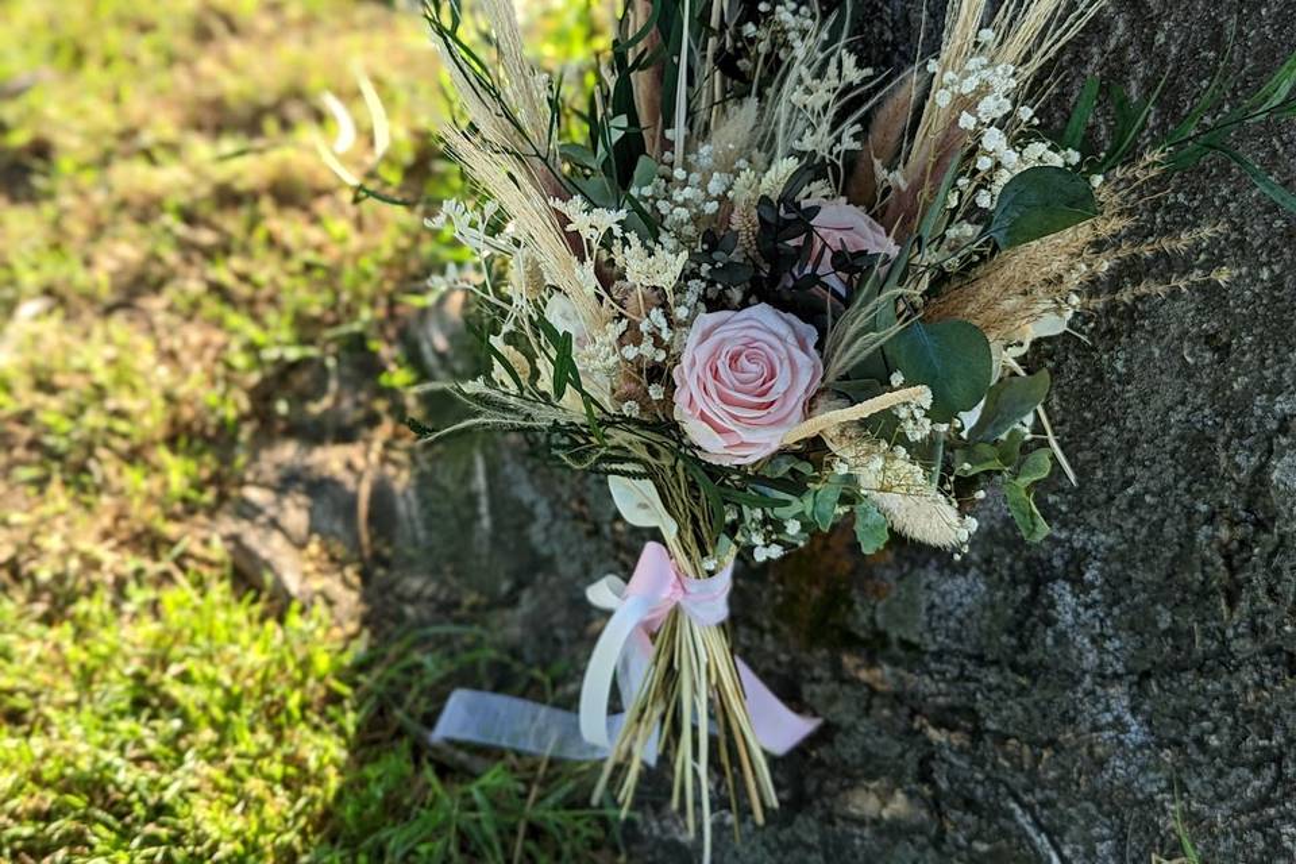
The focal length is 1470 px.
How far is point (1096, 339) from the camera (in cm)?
60.1
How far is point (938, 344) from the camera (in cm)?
51.1
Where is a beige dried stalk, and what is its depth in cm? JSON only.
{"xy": [1073, 263], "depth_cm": 52.0}
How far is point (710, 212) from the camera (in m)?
0.535
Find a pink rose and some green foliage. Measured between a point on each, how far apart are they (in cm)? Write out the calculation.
Pink rose: at (745, 381), depth ≈ 50.8 cm
Green foliage: at (944, 363), depth ≈ 50.9 cm
Offset across the image ≈ 6.9 cm
Depth offset = 50.9 − 50.8 = 0.1 cm
Total distance = √(offset across the image² + depth offset²) = √(6.9² + 0.1²) = 6.9 cm
